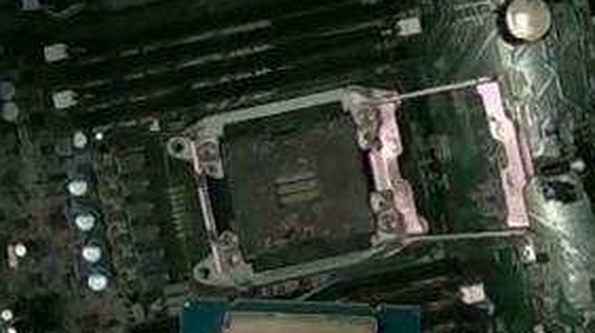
Give me the range from the camera to the motherboard. (in mm)
=> It's 359 millimetres away.
will need to grip the cpu socket, how wide is it
(in mm)
=> About 87 millimetres across.
Looking at this photo, what's the depth of the cpu socket? (in mm)
=> Its depth is about 363 millimetres.
